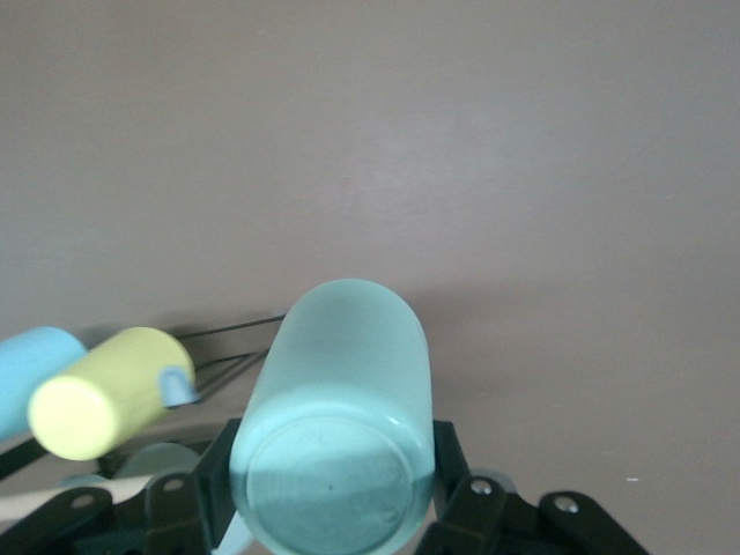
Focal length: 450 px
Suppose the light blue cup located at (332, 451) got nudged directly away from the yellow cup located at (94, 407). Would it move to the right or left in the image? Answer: right
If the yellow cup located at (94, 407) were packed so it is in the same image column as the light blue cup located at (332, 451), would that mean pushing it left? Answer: no
